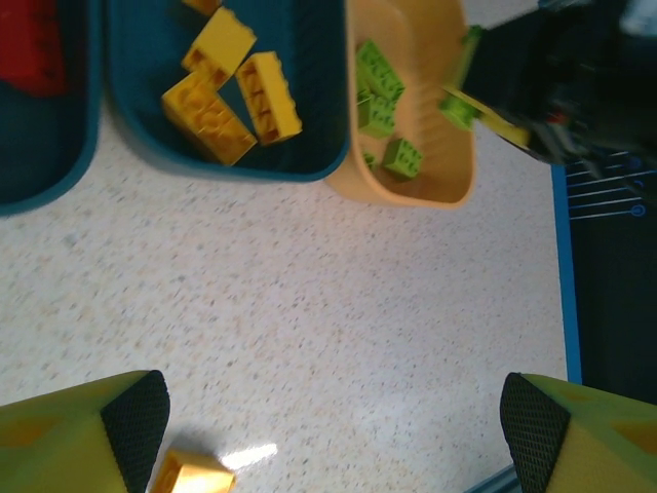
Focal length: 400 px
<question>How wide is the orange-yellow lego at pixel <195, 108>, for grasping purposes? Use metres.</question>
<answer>about 0.037m</answer>
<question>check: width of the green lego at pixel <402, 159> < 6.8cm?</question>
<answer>yes</answer>
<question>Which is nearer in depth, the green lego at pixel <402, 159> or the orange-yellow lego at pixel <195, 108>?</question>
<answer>the orange-yellow lego</answer>
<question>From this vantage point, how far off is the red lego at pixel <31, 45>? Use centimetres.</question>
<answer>about 21.1cm</answer>
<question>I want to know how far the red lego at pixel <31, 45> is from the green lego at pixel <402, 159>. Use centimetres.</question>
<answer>about 29.4cm</answer>
